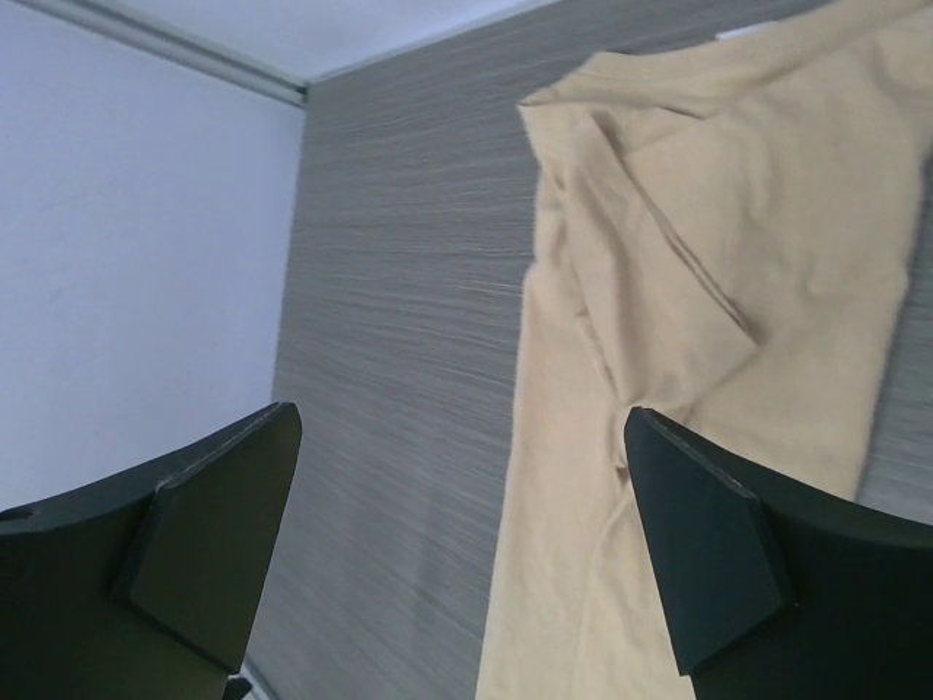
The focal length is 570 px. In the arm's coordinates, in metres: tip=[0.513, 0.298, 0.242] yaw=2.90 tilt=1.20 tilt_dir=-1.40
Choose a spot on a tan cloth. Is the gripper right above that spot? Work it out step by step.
Tan cloth: at (731, 190)
Where the gripper would land: (758, 428)
Offset right in the image ≈ -0.003 m
Offset up in the image ≈ 0.128 m
Image right, in the arm's axes = (cos(yaw), sin(yaw)) = (cos(2.90), sin(2.90)) = (-0.971, 0.239)
Image up, in the arm's axes = (-sin(yaw), cos(yaw)) = (-0.239, -0.971)
Move = offset right × image right + offset up × image up = -0.003 × (-0.971, 0.239) + 0.128 × (-0.239, -0.971) = (-0.028, -0.125) m
New position = tip + move = (0.513, 0.298) + (-0.028, -0.125) = (0.485, 0.173) m
Distance to move = √((-0.028)² + (-0.125)²) = 0.128 m
Lined up (within 0.02 m)? 0.128 ≥ 0.02, so no
